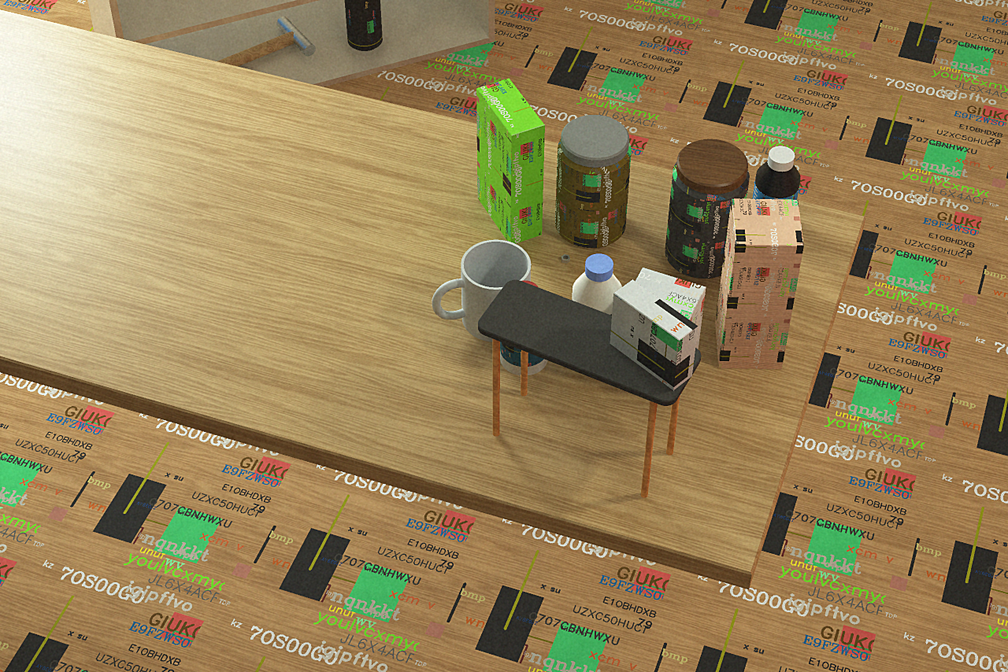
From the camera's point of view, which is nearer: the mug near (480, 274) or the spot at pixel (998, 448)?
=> mug near (480, 274)
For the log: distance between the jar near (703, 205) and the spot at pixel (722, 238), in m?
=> 0.06
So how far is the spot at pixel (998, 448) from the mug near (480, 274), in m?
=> 1.24
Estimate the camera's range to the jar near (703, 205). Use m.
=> 2.01
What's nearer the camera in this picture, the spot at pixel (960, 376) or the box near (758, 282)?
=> box near (758, 282)
